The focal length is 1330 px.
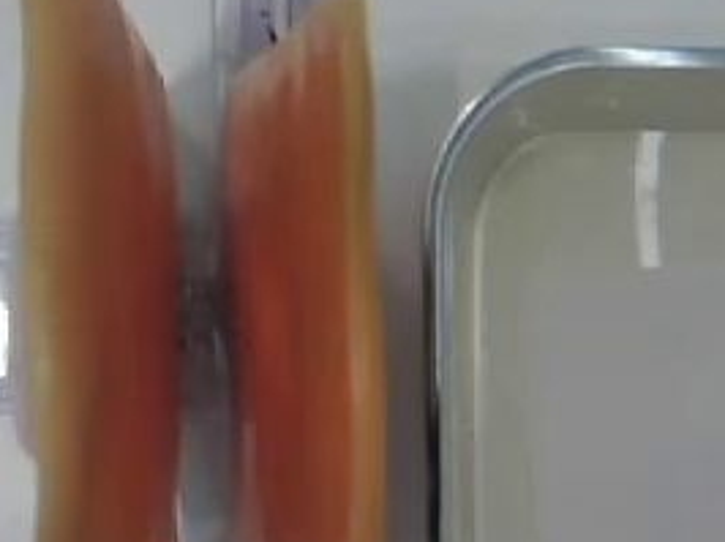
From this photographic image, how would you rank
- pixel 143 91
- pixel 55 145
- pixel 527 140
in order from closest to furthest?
1. pixel 55 145
2. pixel 143 91
3. pixel 527 140

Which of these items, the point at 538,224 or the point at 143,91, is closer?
the point at 143,91

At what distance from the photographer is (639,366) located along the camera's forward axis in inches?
9.67

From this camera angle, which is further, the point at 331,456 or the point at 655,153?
the point at 655,153

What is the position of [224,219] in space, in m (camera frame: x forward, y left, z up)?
(0.229, 0.023, 0.009)

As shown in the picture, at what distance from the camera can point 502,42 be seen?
243mm

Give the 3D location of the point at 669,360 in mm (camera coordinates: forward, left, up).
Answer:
(246, -57, -17)

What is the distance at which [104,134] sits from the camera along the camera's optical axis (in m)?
0.158

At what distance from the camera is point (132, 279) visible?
0.175m

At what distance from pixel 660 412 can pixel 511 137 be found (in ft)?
0.193

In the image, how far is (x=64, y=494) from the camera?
0.145 m

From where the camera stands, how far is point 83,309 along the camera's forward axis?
150 mm

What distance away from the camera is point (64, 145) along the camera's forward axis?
0.485 ft

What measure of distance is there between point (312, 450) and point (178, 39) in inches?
4.08

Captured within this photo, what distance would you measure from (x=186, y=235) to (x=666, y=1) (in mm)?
96

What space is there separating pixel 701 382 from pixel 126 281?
4.77 inches

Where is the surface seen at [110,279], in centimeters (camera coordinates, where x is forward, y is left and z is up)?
(16.1, 3.0, -0.1)

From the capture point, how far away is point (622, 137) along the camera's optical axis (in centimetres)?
24.6

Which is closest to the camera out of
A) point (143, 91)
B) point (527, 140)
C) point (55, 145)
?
point (55, 145)

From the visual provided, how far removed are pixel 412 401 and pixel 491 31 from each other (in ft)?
0.226

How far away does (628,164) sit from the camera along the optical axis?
24.6 cm

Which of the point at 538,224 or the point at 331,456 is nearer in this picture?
the point at 331,456

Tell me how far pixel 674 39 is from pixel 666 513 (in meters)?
0.088
